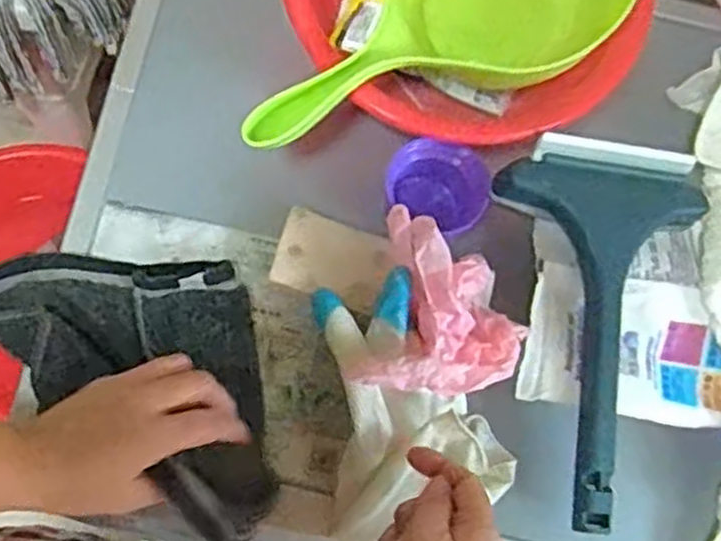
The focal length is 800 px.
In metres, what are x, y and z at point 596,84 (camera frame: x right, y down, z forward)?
(0.149, -0.116, 0.559)

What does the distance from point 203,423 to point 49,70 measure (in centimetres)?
83.9

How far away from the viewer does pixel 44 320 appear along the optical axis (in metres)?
0.521

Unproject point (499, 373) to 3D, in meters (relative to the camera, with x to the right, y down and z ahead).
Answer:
(0.086, 0.067, 0.514)

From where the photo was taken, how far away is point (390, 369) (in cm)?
49.1

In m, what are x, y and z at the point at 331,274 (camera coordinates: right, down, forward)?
(-0.022, 0.005, 0.552)

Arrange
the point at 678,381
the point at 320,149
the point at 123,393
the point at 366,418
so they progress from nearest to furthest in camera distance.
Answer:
the point at 123,393 < the point at 366,418 < the point at 678,381 < the point at 320,149

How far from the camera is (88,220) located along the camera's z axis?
1.849 feet

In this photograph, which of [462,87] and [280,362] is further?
[462,87]

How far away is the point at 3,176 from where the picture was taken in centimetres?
129.1

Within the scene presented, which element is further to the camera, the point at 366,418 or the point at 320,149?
the point at 320,149

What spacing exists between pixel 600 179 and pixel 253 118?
22.9cm

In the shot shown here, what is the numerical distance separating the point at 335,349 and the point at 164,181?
0.595 ft

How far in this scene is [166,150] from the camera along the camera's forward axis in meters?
0.587

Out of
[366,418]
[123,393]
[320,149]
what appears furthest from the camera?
[320,149]

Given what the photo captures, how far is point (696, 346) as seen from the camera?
1.842 ft

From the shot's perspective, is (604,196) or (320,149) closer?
(604,196)

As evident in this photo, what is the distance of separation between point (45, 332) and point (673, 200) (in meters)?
0.426

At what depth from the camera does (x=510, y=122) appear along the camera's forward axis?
56.0 centimetres

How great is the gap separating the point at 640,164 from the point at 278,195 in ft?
0.799

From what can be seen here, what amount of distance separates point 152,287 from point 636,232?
1.060 feet

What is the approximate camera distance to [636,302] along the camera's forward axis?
0.562 metres

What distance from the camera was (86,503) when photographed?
1.441 ft
